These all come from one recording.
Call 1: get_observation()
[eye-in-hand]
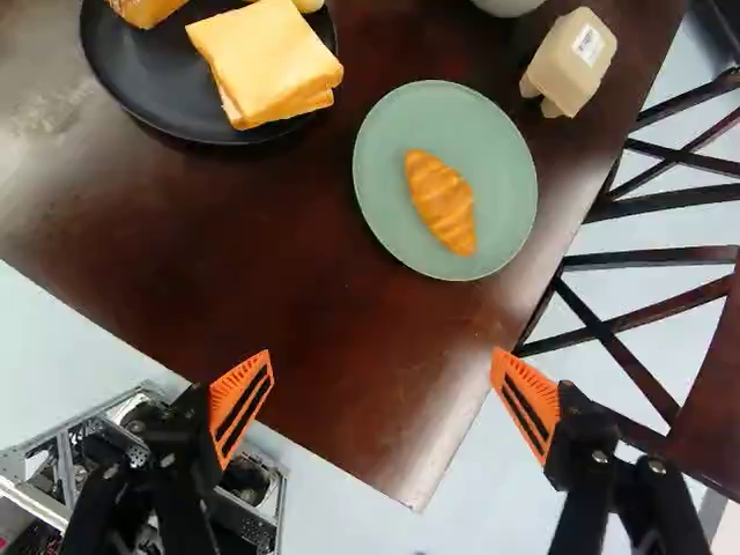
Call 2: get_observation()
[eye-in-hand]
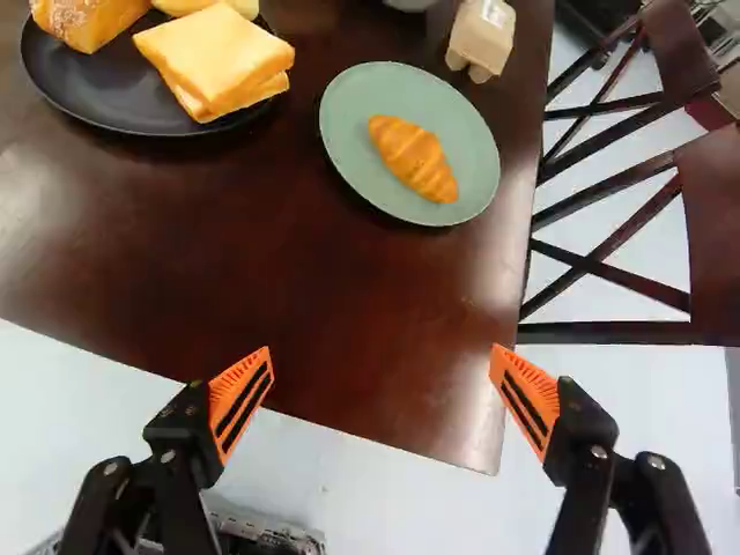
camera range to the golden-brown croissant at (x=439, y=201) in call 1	12.4 inches.
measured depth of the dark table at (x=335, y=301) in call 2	11.3 inches.
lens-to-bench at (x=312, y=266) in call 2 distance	11.4 inches.
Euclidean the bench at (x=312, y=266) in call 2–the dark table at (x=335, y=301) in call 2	1.7 inches.
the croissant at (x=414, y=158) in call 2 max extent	4.8 inches.
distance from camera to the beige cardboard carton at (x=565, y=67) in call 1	13.6 inches.
